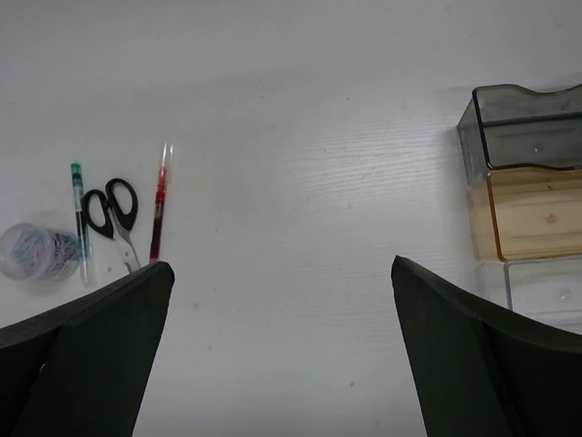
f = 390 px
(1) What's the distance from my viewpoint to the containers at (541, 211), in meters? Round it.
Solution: Roughly 0.38 meters
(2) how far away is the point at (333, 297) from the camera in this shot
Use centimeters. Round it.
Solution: Roughly 39 centimeters
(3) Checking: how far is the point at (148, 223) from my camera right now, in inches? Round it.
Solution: Roughly 17 inches
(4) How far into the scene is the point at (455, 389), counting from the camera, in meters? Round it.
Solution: Roughly 0.09 meters
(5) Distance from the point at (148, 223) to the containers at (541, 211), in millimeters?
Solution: Roughly 410 millimeters
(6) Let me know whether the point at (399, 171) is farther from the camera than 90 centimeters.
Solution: No
